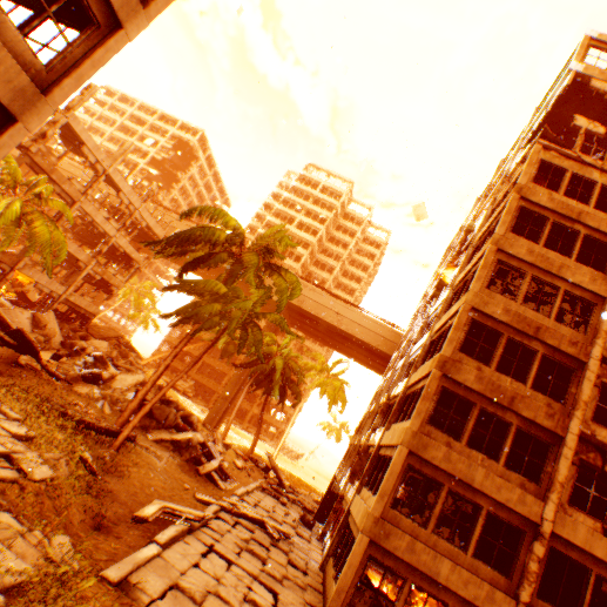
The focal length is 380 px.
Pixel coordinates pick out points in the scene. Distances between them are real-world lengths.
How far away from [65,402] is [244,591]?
41.1 feet

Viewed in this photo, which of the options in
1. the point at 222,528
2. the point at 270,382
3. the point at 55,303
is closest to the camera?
the point at 222,528

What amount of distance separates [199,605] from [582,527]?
1178 cm

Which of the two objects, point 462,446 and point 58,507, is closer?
point 58,507

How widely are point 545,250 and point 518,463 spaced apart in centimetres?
1296

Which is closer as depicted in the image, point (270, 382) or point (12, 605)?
point (12, 605)

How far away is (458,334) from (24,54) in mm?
14239

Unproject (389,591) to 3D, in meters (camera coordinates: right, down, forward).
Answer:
(4.07, 13.49, 17.58)

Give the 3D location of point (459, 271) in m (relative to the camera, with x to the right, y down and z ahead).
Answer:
(8.70, -1.77, 20.31)

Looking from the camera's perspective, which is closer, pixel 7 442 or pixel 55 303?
pixel 7 442

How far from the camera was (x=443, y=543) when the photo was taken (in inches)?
468

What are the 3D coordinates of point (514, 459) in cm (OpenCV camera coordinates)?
(1206, 887, 2076)

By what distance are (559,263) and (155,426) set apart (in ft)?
70.8

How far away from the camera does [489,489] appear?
40.1ft

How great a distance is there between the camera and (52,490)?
30.5ft

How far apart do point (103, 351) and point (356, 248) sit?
184 ft

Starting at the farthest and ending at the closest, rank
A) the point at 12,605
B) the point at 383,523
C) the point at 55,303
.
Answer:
the point at 55,303, the point at 383,523, the point at 12,605

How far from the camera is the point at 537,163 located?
55.3 feet

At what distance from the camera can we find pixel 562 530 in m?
11.7

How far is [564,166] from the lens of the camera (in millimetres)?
16749

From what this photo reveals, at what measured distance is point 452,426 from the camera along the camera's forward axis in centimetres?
2173

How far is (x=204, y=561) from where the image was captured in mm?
11052

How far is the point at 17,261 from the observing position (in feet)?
85.9
